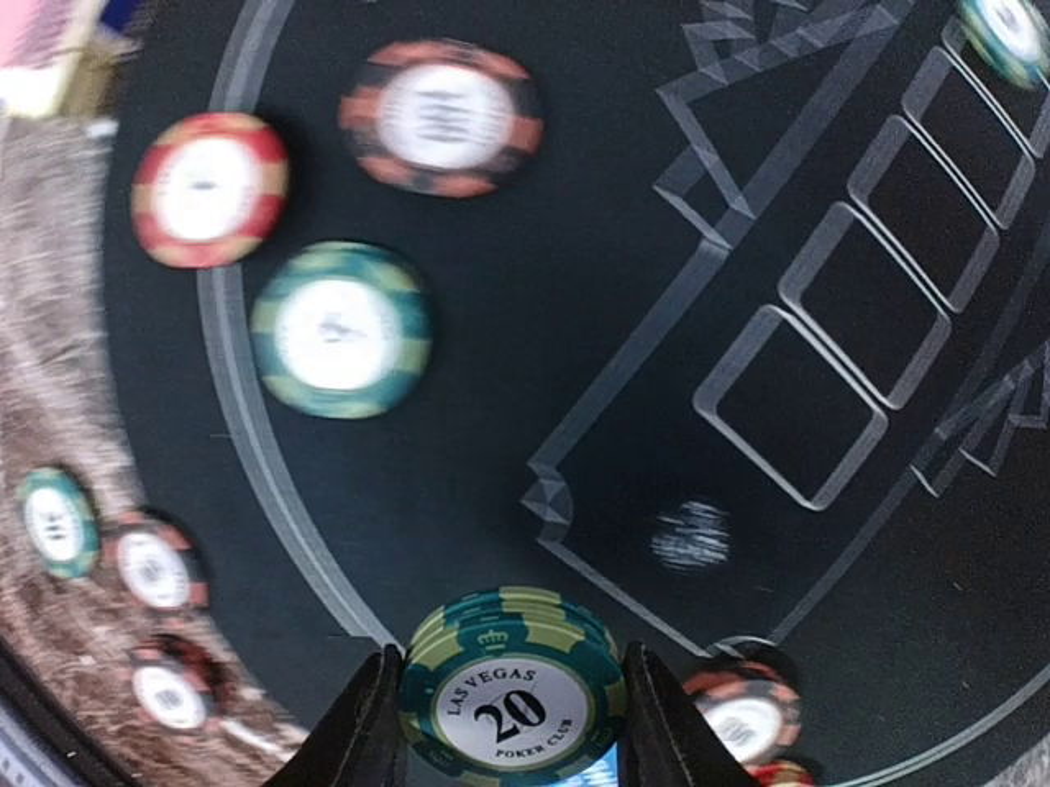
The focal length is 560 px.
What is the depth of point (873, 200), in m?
0.120
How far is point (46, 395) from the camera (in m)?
0.144
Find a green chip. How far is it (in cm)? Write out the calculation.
Location: (340, 323)
Endpoints: (341, 243), (341, 417)
Apparent span = 417 - 243 = 174 px
True span ≈ 4.1 cm
Depth = focal length · true span / apparent span = 560 · 4.1 / 174 = 13.2 cm
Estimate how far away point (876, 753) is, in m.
0.141
